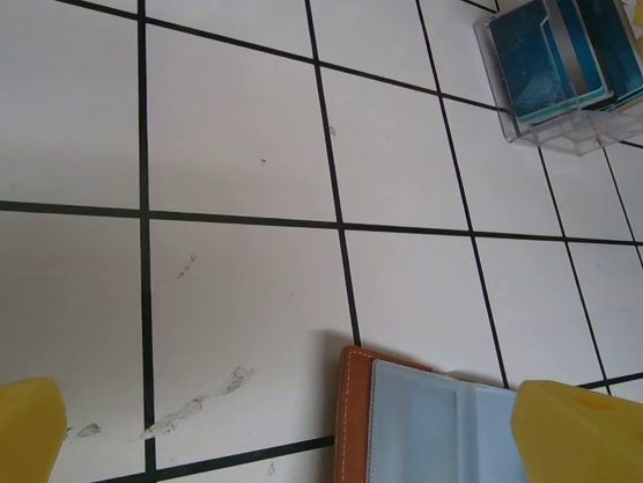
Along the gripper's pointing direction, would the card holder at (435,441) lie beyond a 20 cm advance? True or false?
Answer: False.
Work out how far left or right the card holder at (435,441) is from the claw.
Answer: Right: 6.9 cm.
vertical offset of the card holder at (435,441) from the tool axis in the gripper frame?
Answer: Down: 10.8 cm.
